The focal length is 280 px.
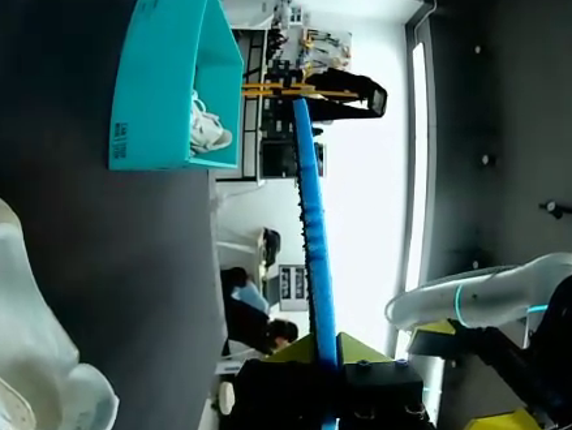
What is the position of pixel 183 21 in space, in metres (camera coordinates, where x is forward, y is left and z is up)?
(0.316, 0.167, 0.286)

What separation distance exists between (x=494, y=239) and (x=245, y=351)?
129.79 inches

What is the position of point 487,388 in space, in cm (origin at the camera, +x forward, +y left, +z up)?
(210.1, -229.3, -207.3)

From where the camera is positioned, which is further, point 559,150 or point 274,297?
point 274,297

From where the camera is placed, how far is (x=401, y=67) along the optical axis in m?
3.01

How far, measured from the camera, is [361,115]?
229.6 cm

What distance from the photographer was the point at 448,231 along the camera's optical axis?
2.91 m

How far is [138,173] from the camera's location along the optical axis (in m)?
0.45

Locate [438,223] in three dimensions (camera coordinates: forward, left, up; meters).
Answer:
(2.917, -1.799, -0.088)

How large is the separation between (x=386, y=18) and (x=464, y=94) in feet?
4.86

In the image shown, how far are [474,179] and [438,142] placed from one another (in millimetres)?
672

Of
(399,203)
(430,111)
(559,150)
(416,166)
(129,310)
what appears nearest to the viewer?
(129,310)

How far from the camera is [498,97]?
2.21 m

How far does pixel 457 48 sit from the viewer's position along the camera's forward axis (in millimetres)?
2548

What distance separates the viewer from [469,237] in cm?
288.2

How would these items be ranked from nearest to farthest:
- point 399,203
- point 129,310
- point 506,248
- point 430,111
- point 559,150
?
point 129,310, point 559,150, point 506,248, point 430,111, point 399,203

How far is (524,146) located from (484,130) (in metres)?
0.71

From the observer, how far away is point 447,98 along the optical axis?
2.68m

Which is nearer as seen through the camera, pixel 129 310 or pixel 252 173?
pixel 129 310

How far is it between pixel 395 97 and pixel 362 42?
0.86 m

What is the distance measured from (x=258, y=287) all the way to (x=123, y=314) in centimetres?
249.0

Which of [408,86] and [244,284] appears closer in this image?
[244,284]

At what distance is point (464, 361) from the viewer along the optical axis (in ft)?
8.84
